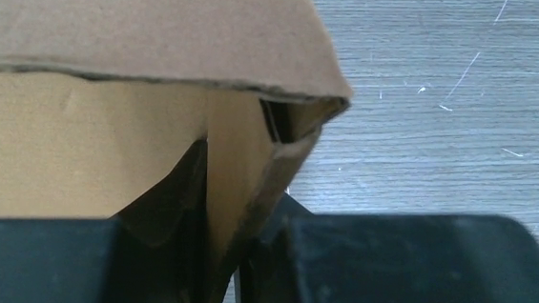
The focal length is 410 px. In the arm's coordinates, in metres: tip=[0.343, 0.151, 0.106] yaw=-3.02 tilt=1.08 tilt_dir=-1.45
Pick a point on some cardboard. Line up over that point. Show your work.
Cardboard: pixel (73, 27)
Where the gripper would land: (216, 153)
Error right in the picture ≈ -0.020 m
Error up in the picture ≈ 0.010 m
Picture right, in the arm's axes = (cos(yaw), sin(yaw)) = (cos(-3.02), sin(-3.02)) = (-0.993, -0.121)
Picture up, in the arm's axes = (-sin(yaw), cos(yaw)) = (0.121, -0.993)
Move = error right × picture right + error up × picture up = -0.020 × (-0.993, -0.121) + 0.010 × (0.121, -0.993) = (0.021, -0.008) m
Goal = tip + move = (0.343, 0.151) + (0.021, -0.008) = (0.364, 0.143) m
Distance to move = √(0.021² + (-0.008)²) = 0.022 m
Lined up to begin with (within 0.02 m)? 0.022 ≥ 0.02, so no
